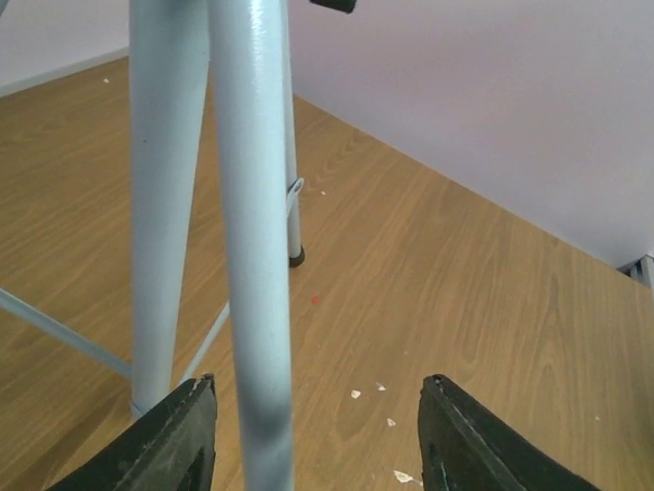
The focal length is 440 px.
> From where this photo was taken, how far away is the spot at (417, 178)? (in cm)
55 cm
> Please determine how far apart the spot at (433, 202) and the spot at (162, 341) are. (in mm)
410 mm
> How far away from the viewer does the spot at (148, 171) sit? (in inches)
5 in
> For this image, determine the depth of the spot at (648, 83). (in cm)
48 cm
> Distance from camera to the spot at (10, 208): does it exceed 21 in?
no
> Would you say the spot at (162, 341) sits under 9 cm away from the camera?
no
